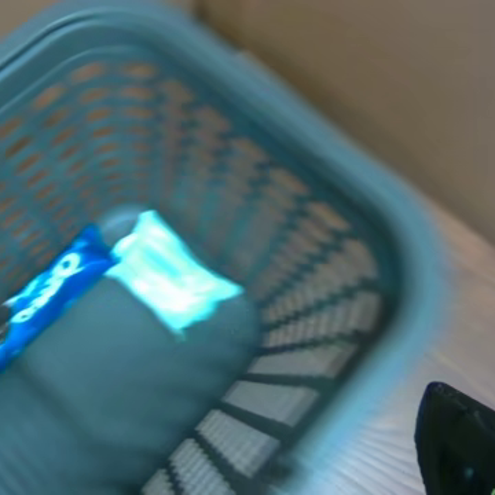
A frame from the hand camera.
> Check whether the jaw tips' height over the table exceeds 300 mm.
Yep
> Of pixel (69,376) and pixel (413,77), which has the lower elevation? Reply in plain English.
The one that's lower is pixel (69,376).
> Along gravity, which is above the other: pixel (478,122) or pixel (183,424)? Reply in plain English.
Of pixel (478,122) and pixel (183,424), pixel (478,122) is higher.
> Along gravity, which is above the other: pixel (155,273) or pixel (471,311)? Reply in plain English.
Of pixel (155,273) and pixel (471,311), pixel (155,273) is higher.
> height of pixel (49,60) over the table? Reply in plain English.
Measured up from the table, pixel (49,60) is at 253 mm.
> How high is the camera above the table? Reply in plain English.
The camera is 508 mm above the table.
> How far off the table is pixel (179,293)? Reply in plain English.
Pixel (179,293) is 50 mm above the table.
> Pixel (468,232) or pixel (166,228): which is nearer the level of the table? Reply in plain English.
The one that's lower is pixel (468,232).
